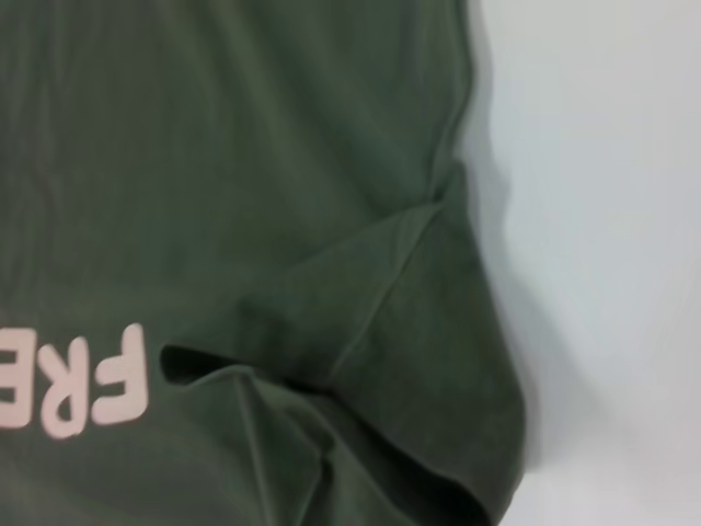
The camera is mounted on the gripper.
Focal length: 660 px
Please verify whether the lens is less than 200 millimetres from the surface at 234,413.
no
the camera and the surface at 536,83 more than 100 millimetres apart?
yes
Report the depth value at the surface at 599,396. (in millimetres) No need to be exact. Say it as you would aloud.
two hundred fifty-three millimetres
Could you estimate how far the surface at 431,84 is from the camera, in millimetres? No need to be exact. Say it as you would aloud.
two hundred ninety-one millimetres
